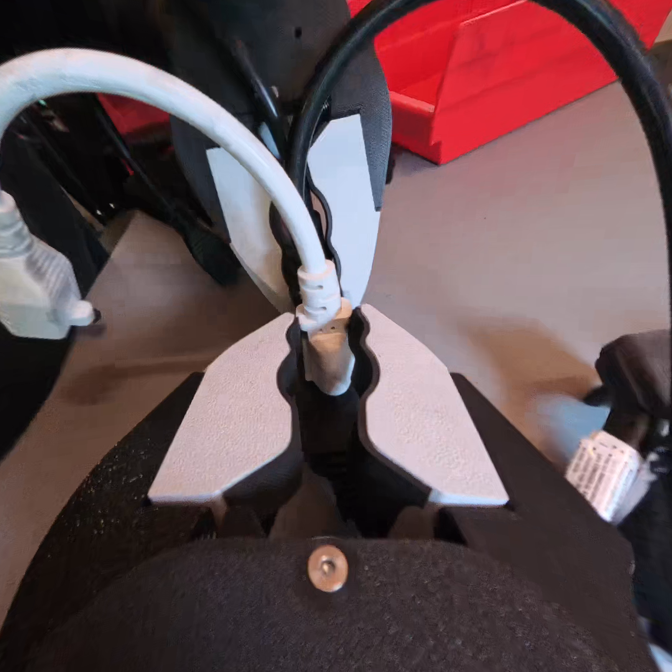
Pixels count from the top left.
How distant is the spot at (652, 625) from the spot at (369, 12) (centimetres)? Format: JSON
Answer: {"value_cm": 20.3}
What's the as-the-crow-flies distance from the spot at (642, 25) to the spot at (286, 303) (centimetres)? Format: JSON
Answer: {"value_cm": 43.5}
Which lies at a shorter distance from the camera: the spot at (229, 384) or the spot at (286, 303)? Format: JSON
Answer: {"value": "spot at (229, 384)"}
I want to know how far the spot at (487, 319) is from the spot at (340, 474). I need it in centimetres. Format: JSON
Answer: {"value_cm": 12.4}
